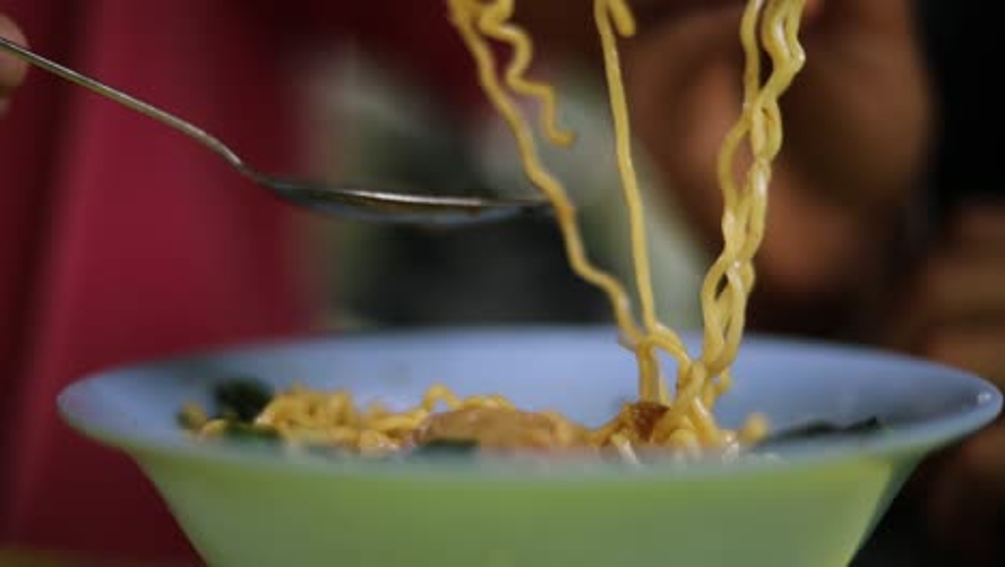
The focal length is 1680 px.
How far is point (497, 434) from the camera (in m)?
0.347
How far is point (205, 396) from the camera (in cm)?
42.0
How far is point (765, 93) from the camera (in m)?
0.389
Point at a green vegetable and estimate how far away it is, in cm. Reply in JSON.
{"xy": [447, 447], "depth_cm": 33.8}
